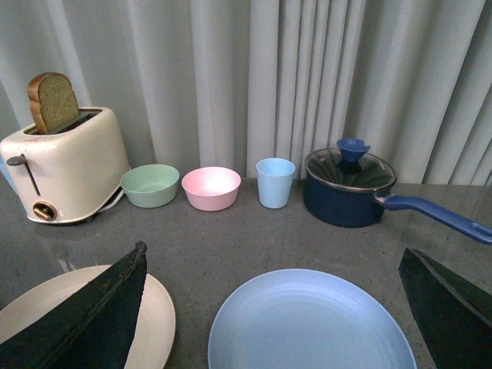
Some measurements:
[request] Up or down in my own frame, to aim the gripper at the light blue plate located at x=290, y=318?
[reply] down
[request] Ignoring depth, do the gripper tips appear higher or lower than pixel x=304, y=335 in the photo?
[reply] higher
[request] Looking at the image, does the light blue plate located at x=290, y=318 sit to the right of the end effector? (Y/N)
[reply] Y
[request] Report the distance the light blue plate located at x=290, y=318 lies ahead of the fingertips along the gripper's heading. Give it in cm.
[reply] 17.6cm
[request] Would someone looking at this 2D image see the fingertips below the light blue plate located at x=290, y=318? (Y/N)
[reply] N
